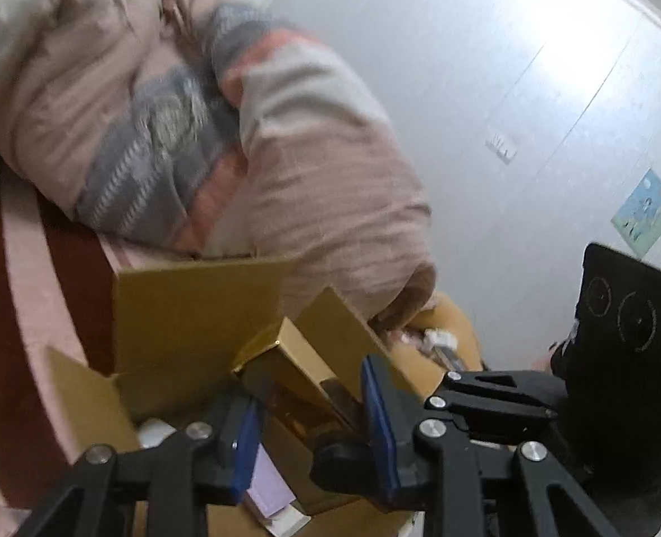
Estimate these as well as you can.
[request] camera to the cardboard box located at (x=198, y=322) distance pls
[reply] approx. 212 millimeters
[request] Is the point at (x=536, y=119) nearer to the camera than the gold box located at (x=297, y=367), or the other way round?
[reply] the gold box located at (x=297, y=367)
[request] Is the distance from the camera to the point at (x=341, y=13) smaller than the distance from the camera to the point at (x=103, y=201)? Reply YES or NO.
[reply] NO
[request] Which one's further back, the point at (x=492, y=258) or the point at (x=294, y=209)?
[reply] the point at (x=492, y=258)
[request] I want to know how far the point at (x=550, y=137) is from the camera.
[reply] approx. 1468 millimeters
[request] Where along the depth axis is the point at (x=339, y=279), counting from the camera?
[reply] approx. 318 millimeters
[request] Q: distance between the gold box located at (x=297, y=367) and the cardboard box located at (x=198, y=322)?
[reply] approx. 140 millimeters
